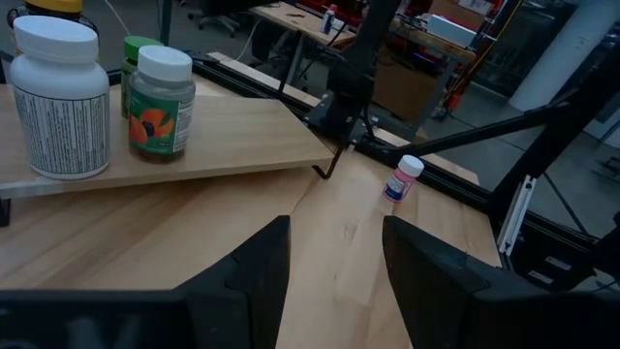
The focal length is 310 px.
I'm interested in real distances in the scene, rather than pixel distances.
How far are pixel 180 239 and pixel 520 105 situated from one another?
6.22 meters

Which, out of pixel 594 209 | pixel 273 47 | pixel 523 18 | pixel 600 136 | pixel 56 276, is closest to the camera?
pixel 56 276

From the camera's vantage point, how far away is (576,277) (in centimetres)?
61.1

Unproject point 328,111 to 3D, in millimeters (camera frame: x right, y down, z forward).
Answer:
(35, -138, 656)

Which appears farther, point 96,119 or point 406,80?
point 406,80

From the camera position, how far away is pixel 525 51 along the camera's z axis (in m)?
5.02

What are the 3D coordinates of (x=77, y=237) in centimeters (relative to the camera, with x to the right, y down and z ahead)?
(-22.6, 5.8, 29.8)

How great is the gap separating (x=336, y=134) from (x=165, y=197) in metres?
0.36

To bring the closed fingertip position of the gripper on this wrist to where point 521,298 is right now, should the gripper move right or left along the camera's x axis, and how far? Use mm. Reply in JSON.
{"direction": "right", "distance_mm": 23}

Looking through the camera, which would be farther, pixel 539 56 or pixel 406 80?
pixel 539 56

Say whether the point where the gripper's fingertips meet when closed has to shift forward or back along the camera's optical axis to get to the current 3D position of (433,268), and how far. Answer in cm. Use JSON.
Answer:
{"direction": "back", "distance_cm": 3.8}

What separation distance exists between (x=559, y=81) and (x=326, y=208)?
19.859ft

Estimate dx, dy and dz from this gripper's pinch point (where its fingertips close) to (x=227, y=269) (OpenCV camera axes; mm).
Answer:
(-28, 1, -43)

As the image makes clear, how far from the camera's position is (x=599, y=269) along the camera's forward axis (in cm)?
59.5

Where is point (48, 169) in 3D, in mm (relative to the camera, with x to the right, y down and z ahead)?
(-237, -7, 279)

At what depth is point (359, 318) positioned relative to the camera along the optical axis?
336 mm

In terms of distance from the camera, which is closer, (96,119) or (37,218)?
(96,119)

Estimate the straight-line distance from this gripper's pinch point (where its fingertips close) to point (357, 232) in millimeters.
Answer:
349

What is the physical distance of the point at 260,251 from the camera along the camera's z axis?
76 mm

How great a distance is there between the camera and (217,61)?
74.0cm

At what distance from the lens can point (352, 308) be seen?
342 mm

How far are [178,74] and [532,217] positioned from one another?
2.238ft

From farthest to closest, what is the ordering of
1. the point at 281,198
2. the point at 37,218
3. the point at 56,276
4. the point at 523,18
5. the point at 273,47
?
the point at 523,18 → the point at 273,47 → the point at 281,198 → the point at 37,218 → the point at 56,276

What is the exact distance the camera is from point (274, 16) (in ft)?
5.90

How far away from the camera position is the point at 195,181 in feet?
1.36

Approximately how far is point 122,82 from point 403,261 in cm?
41.4

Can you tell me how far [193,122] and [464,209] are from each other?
1.691ft
